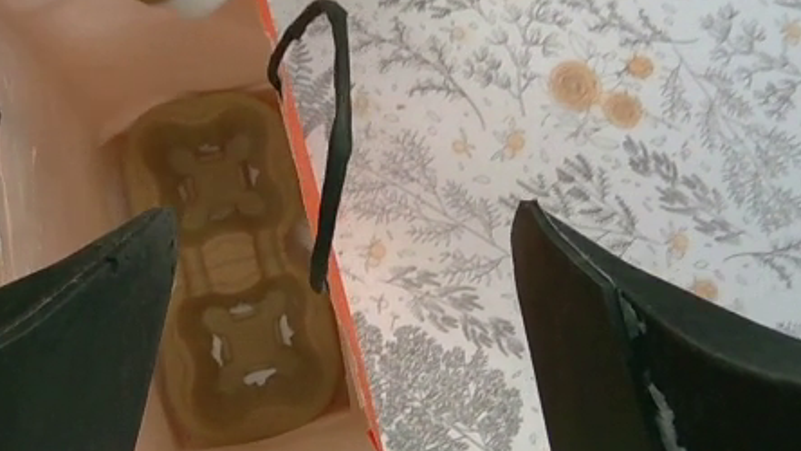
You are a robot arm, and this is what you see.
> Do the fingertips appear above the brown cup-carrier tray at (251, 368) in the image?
Yes
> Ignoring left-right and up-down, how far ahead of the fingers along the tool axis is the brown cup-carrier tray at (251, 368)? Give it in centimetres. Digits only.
9.1
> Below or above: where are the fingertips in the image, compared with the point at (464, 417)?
Above
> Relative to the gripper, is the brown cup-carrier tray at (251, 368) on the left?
Yes
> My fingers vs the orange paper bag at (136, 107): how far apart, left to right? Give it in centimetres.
left 13.6
